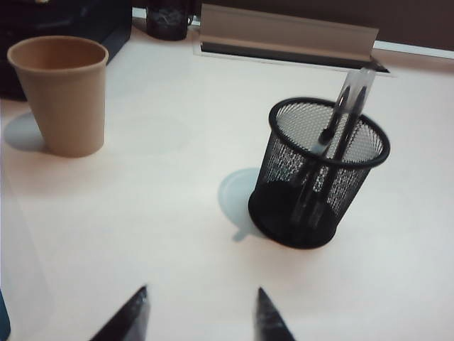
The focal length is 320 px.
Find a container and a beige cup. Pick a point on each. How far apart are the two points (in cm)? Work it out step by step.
Container: pixel (319, 174), depth ≈ 22.0 cm
Beige cup: pixel (60, 93), depth ≈ 26.1 cm
Difference in the image plane ≈ 20.8 cm
Depth difference = 26.1 − 22.0 = 4.1 cm
Straight-line distance = √(difference in the image plane² + depth difference²) = √(20.8² + 4.1²) = 21.2 cm
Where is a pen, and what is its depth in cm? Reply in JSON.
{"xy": [351, 122], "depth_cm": 25.8}
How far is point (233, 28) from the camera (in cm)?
63.5
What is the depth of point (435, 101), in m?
0.571
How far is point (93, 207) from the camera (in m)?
0.270
